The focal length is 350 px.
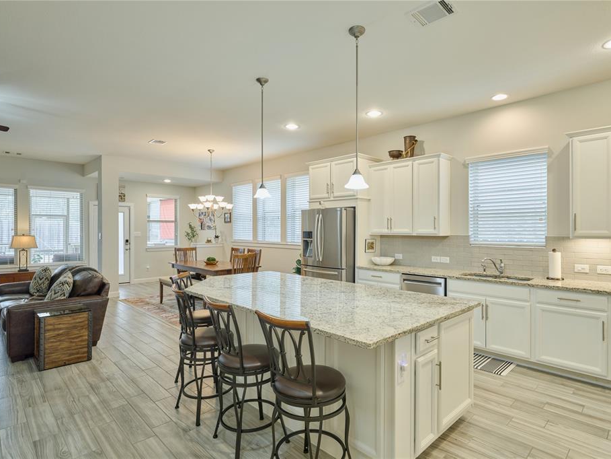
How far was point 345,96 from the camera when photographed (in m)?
3.90

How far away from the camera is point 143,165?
24.5 ft

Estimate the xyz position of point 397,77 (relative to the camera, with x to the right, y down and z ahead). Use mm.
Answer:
(905, -1487, 3406)

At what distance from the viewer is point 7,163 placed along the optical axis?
7.22 metres

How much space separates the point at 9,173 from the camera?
7.24 m

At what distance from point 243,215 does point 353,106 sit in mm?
4623

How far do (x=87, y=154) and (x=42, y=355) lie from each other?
4644 millimetres

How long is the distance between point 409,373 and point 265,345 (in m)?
1.02

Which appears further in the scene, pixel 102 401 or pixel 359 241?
pixel 359 241

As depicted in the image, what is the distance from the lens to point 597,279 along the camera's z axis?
3.45m

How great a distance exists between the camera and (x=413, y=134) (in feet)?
16.2

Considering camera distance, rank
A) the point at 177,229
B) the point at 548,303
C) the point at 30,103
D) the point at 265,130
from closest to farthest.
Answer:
1. the point at 548,303
2. the point at 30,103
3. the point at 265,130
4. the point at 177,229

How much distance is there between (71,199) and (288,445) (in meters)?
8.05

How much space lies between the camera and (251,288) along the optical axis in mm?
3100

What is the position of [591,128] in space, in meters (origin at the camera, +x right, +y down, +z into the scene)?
(2.90, -1.03, 3.48)

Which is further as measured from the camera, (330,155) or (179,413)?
(330,155)

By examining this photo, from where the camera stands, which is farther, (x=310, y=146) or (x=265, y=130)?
(x=310, y=146)

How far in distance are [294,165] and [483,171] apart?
11.8ft

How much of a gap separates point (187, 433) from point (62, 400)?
1.30m

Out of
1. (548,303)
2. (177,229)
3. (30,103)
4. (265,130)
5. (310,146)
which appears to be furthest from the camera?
(177,229)

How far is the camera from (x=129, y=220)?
8.98 meters

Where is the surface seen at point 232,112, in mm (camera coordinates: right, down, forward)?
(-912, -1477, 4414)

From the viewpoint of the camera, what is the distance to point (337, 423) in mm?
2114
